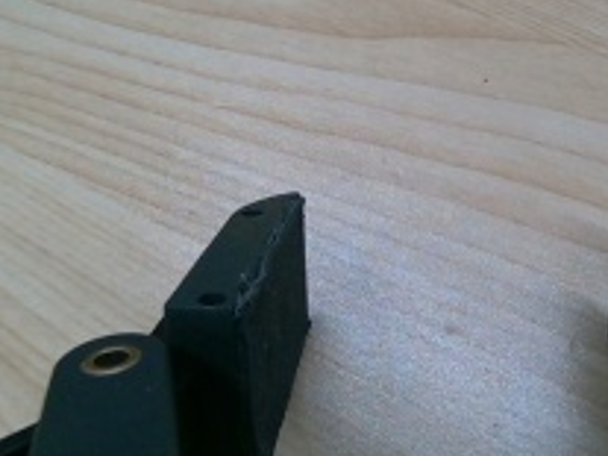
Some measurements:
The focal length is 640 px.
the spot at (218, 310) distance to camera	0.069 m
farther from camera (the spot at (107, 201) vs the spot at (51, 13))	the spot at (51, 13)
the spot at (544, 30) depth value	0.146 m
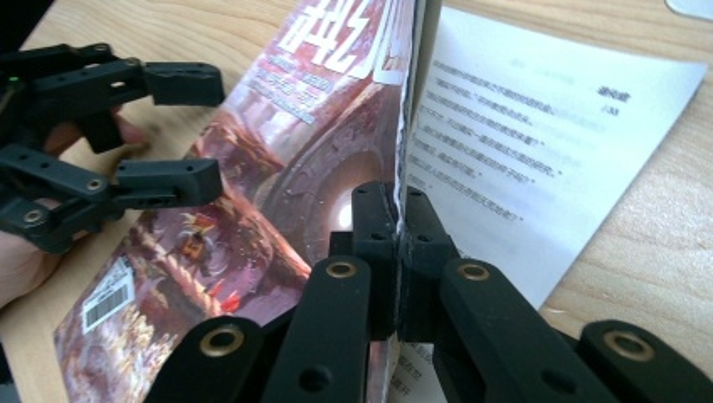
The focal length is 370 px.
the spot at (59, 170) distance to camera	0.151 m
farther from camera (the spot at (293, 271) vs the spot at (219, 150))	the spot at (219, 150)
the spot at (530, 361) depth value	0.044 m
